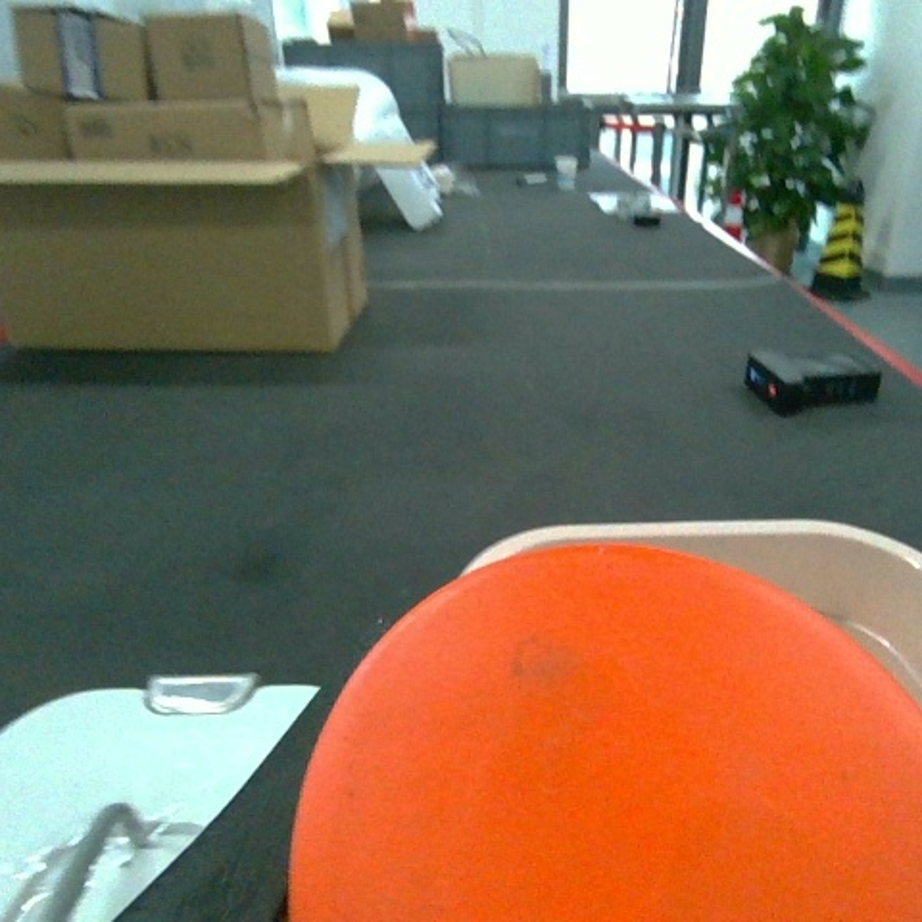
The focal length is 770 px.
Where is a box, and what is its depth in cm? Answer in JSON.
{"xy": [210, 56], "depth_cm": 95.2}
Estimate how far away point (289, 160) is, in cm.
103.2
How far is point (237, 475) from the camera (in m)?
0.765
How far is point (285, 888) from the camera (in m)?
0.063
